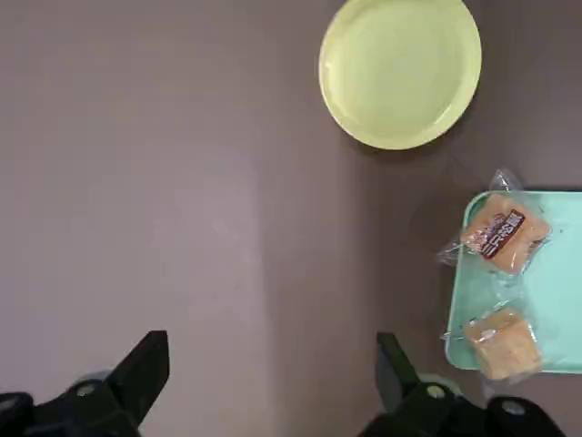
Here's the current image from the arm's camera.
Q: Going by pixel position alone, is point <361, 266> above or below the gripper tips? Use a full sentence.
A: Point <361, 266> appears above the gripper tips in the camera image.
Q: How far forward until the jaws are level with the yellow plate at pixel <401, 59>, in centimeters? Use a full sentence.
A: Projected onto the approach axis, the distance from the fingertips to the yellow plate at pixel <401, 59> comes to 29.3 centimeters.
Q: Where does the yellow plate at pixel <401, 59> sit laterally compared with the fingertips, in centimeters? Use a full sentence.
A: The left/right displacement of the yellow plate at pixel <401, 59> relative to the tool tip is 13.3 centimeters to the right.
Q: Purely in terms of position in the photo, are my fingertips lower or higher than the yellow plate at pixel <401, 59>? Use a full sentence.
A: The fingertips are lower in the photo.
